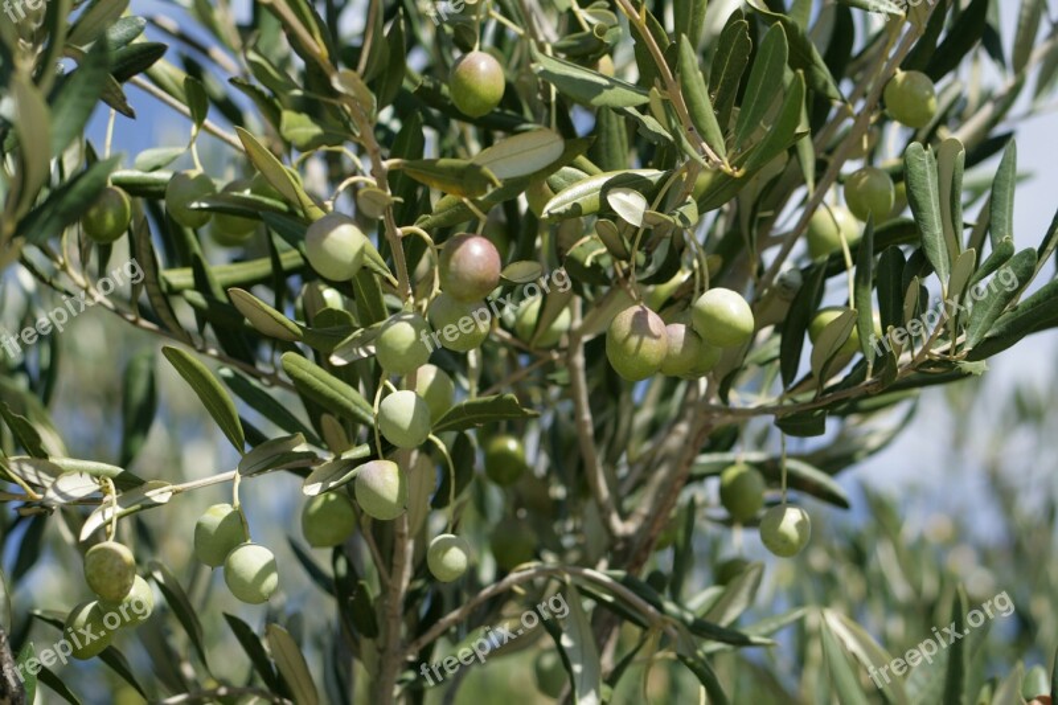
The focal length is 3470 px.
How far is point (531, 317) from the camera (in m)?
1.237
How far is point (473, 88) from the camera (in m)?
1.137
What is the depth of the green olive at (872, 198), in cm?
119.5
